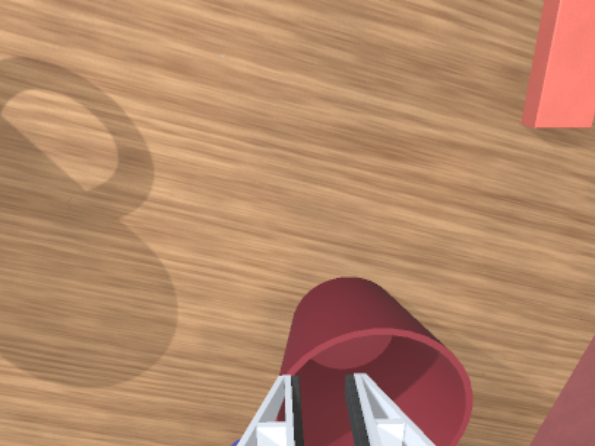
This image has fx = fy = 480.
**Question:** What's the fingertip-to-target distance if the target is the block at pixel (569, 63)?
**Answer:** 0.189 m.

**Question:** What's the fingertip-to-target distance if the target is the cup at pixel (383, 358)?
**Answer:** 0.166 m.

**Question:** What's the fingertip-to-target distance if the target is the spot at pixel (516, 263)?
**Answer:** 0.190 m.

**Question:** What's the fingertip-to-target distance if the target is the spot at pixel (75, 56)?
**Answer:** 0.185 m.

